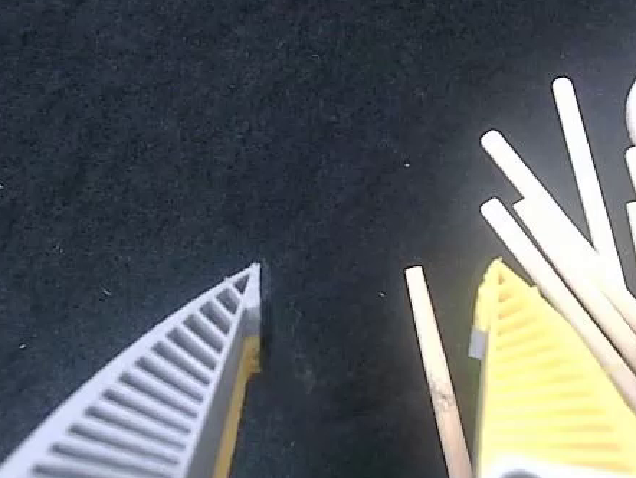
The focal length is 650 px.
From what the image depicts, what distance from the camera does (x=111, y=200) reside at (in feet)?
0.593

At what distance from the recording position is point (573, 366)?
9.9 centimetres

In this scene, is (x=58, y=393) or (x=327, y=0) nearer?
(x=58, y=393)

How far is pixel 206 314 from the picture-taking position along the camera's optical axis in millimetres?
115

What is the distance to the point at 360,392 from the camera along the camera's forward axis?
17.2 centimetres

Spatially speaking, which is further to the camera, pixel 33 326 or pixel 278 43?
pixel 278 43

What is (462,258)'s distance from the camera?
18.3cm

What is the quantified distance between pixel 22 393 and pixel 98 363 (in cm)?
1.9

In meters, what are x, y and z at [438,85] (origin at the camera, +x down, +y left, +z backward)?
(-0.047, -0.037, -0.198)

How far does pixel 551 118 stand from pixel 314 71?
74mm

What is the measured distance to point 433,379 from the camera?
174 mm

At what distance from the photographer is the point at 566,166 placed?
0.193m

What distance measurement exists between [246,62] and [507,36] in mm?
83

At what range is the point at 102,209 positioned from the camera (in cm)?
18.0

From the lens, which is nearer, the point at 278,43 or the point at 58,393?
the point at 58,393

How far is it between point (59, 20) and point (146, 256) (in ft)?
0.257

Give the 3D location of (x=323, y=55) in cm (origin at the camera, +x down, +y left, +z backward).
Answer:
(-5.6, -0.2, -19.8)

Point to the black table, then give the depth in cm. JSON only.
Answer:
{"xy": [108, 28], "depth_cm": 19.5}
